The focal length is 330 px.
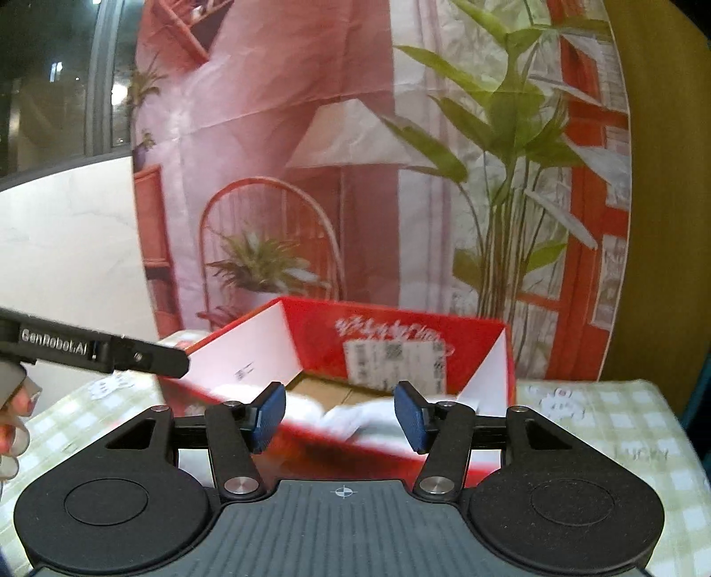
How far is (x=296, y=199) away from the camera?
632mm

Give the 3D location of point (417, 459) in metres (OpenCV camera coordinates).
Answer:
(0.046, 0.088, 0.176)

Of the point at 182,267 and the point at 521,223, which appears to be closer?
the point at 521,223

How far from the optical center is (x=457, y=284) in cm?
54.1

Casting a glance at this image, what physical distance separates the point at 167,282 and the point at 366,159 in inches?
28.91

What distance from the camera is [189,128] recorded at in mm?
705

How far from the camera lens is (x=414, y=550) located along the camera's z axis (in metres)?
0.040

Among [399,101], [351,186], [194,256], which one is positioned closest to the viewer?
[399,101]

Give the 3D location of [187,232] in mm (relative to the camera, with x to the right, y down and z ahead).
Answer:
(-414, -209, 824)

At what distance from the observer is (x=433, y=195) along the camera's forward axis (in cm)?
50.9

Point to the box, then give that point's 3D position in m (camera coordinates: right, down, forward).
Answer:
[249,355], at (-0.114, 0.059, 0.408)

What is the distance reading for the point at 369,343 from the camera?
42.9cm

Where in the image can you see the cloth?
(369, 411)

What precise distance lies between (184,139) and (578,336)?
3.241 feet

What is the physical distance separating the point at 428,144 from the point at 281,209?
32.4 cm

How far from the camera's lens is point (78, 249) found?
90.5cm

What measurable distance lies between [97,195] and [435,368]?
1221mm

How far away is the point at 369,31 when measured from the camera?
17.24 inches

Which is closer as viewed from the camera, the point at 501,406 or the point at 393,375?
the point at 501,406
